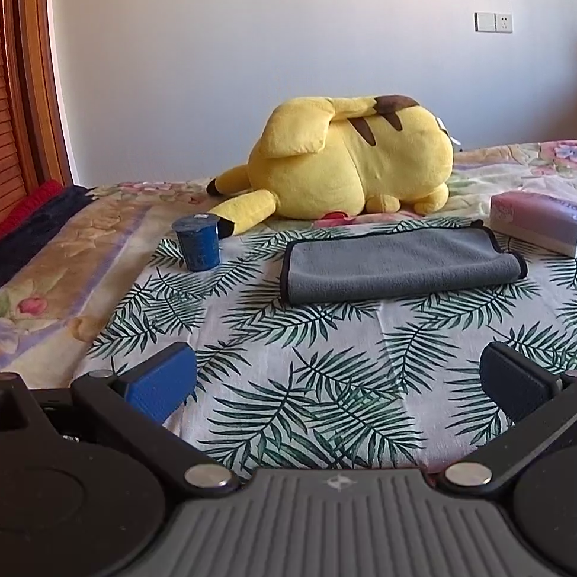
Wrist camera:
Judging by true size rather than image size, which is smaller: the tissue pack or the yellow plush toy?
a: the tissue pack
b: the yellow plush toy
a
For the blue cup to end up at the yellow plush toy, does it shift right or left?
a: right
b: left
a
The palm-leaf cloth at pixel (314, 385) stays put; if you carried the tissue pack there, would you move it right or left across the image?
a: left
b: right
a
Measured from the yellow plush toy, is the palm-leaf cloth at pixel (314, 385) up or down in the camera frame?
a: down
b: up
a
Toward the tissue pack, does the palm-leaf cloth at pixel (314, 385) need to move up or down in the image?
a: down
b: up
b
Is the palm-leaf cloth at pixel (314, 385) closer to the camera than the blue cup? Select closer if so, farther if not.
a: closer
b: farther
a
